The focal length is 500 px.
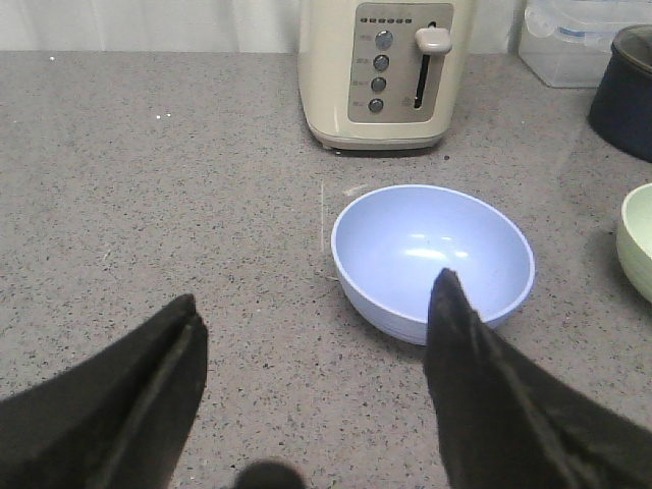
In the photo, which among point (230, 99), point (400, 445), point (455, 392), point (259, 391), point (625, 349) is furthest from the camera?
point (230, 99)

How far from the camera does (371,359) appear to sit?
33.1 cm

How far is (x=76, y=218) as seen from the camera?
0.425m

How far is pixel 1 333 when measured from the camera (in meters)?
0.335

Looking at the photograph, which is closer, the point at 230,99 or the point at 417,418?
the point at 417,418

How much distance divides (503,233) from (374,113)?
0.588ft

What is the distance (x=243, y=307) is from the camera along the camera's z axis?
0.359 metres

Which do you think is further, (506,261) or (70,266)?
(70,266)

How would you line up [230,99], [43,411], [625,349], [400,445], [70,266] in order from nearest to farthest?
[43,411]
[400,445]
[625,349]
[70,266]
[230,99]

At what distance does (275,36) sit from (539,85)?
35.8 centimetres

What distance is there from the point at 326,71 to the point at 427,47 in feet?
0.315

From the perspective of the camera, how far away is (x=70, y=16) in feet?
2.151

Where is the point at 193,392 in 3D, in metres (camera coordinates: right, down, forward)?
(-0.027, 0.034, 0.101)

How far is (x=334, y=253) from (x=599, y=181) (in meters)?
0.318

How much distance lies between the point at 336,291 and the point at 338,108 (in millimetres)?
187

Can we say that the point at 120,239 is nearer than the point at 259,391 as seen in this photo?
No

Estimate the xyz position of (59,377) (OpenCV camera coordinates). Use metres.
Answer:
(-0.040, 0.023, 0.075)

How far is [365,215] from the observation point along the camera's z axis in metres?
0.375

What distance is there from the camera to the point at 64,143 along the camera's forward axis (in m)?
0.512

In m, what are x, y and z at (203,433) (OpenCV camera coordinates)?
(-0.071, 0.122, 0.289)

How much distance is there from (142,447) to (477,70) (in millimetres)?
687

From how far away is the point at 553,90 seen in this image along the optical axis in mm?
643

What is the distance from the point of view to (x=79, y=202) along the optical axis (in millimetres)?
441
